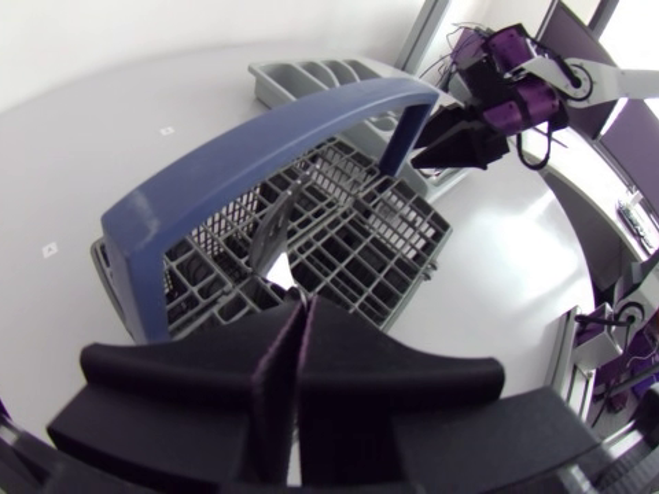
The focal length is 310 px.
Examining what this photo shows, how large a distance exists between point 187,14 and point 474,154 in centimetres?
61.9

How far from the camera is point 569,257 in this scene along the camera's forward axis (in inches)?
20.73

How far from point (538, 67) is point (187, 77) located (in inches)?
22.10

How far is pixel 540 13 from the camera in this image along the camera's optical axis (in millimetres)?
1210

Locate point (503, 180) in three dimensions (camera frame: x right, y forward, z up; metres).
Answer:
(0.386, 0.601, 0.140)

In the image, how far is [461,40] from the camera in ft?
3.567

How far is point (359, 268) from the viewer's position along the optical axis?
19.2 centimetres

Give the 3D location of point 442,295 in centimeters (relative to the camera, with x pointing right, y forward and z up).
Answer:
(13.7, 35.7, -6.0)

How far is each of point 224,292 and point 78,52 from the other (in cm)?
58.9

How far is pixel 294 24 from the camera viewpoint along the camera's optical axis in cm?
69.3

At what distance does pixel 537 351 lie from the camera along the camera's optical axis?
0.352 meters

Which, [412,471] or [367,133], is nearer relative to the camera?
[412,471]

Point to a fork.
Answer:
(267,229)

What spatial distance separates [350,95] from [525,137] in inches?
43.21

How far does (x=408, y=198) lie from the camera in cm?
24.8

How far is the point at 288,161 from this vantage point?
0.087 meters

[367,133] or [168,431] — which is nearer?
[168,431]

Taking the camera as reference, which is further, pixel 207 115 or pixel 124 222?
pixel 207 115
